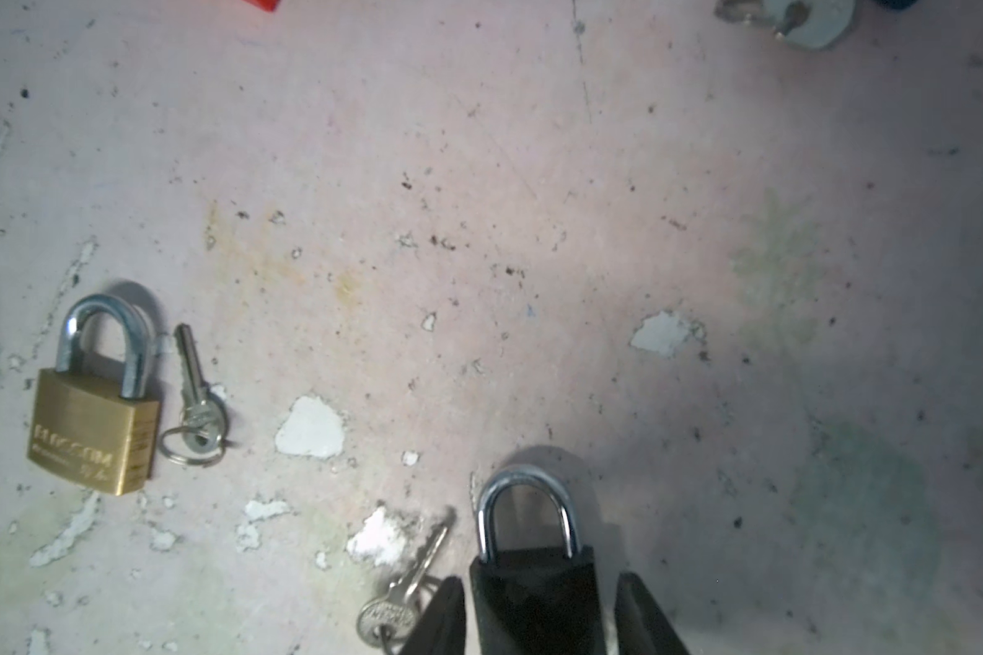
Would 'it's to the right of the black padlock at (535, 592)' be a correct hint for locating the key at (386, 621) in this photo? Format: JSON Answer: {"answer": "no"}
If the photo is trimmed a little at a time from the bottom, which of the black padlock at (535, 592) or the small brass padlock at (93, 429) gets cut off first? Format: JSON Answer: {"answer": "the black padlock"}
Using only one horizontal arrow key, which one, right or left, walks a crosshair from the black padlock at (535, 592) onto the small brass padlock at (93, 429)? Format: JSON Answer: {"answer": "left"}
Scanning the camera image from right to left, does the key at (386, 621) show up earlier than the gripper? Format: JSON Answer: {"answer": "no"}
